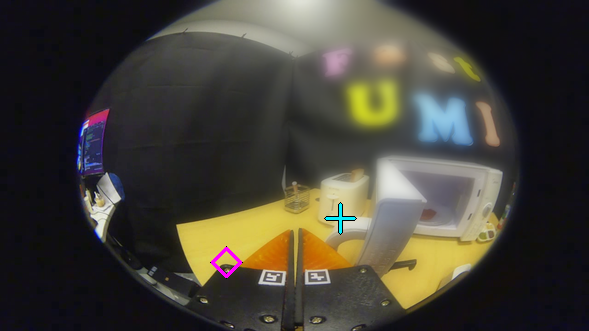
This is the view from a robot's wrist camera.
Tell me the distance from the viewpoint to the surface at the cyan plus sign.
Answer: 0.422 m
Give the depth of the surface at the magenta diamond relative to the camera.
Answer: 0.276 m
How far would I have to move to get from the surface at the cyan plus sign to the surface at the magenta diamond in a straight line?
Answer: 0.354 m
